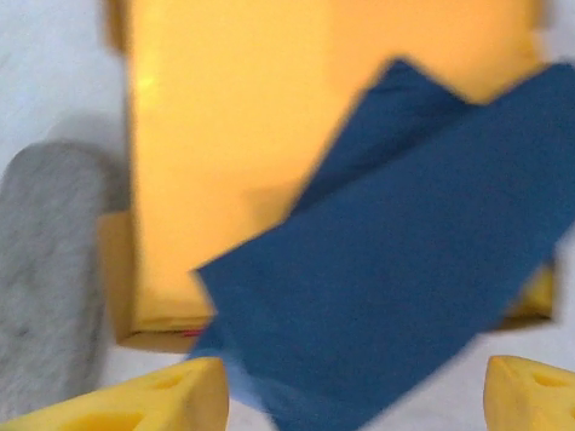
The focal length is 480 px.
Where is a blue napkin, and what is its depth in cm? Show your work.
Pixel: (496, 170)
Opposite edges: (255, 394), (567, 64)
Size in pixels = √((567 − 255)² + (394 − 64)²) = 454 px
Real size ≈ 20.7 cm
Depth = focal length × real size ÷ size in pixels = 480 × 20.7 ÷ 454 = 21.9 cm
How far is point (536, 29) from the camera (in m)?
0.23
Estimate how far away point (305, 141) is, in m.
0.24
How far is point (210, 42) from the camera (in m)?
0.24
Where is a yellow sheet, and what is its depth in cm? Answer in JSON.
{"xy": [259, 30], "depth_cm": 24.1}
